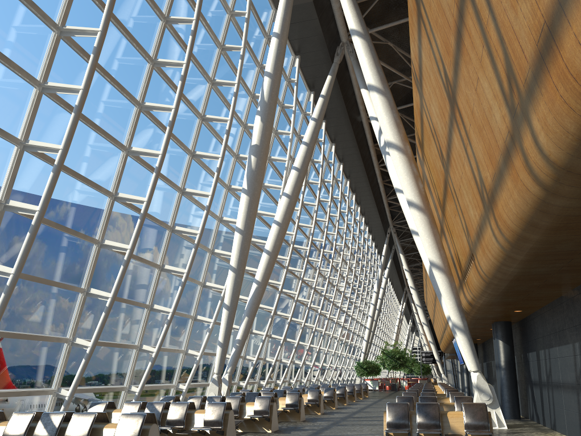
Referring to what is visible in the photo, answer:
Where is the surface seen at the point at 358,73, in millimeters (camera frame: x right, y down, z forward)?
(2641, -5554, 20129)

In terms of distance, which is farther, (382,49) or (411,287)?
(411,287)

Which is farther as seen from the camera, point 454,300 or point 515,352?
point 515,352

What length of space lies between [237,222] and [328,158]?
584 inches

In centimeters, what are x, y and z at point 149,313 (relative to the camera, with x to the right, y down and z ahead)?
(-387, 264, 1361)

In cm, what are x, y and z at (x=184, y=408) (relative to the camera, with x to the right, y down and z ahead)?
(-215, 384, 977)

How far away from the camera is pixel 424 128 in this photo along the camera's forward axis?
1129cm

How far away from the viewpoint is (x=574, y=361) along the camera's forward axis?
10.1 m

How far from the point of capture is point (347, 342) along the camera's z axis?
43432 millimetres

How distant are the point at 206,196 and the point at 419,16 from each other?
7.62 meters

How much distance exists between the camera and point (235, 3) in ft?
52.2

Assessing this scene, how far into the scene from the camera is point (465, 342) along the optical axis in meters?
12.9

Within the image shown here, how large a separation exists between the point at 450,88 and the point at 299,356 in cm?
2435

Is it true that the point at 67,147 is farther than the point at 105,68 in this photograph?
No

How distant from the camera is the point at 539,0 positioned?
3772 millimetres

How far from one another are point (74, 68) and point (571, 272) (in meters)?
9.81

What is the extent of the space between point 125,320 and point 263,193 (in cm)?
896

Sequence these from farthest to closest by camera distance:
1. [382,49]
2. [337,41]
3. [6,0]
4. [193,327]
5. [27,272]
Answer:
[382,49] → [337,41] → [193,327] → [27,272] → [6,0]

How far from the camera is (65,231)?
10.2 metres

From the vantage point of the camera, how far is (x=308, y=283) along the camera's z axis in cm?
2886

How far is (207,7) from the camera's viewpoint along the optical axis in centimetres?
1442

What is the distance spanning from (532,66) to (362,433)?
9775 mm

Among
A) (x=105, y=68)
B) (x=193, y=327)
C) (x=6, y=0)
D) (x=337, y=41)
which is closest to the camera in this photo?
(x=6, y=0)
